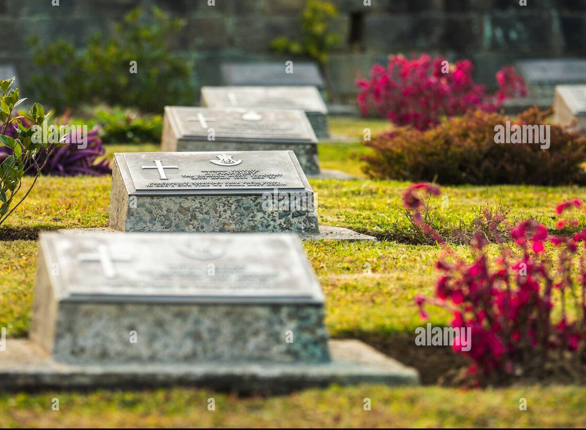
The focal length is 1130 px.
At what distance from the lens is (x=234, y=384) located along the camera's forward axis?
4.45m

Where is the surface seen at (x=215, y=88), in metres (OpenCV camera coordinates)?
(-0.92, -1.49, 13.35)

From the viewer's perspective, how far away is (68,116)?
49.5ft

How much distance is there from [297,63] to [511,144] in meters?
7.55

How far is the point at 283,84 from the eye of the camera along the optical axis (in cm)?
1643

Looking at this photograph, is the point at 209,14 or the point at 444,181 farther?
the point at 209,14

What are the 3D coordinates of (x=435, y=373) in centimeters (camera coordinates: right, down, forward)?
(62, 69, 490)

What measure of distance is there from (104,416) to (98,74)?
39.8 ft

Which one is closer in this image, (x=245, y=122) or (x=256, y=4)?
(x=245, y=122)

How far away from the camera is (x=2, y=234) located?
736 centimetres

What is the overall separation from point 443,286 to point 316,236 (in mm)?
2736

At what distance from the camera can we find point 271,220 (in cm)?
733

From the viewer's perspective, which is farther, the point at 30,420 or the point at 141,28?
the point at 141,28

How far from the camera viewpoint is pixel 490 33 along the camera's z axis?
59.5ft

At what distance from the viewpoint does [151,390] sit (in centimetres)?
442

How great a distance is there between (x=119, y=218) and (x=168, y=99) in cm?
887

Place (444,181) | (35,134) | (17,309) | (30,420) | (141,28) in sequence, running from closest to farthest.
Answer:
(30,420) → (17,309) → (35,134) → (444,181) → (141,28)

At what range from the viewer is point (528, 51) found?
1835 centimetres

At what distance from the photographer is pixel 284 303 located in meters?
4.59

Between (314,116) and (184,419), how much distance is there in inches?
367

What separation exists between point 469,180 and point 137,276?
6348 mm

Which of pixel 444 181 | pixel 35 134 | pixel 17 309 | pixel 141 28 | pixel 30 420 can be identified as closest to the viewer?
pixel 30 420

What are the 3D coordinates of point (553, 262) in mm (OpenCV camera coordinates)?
(1468, 270, 6384)
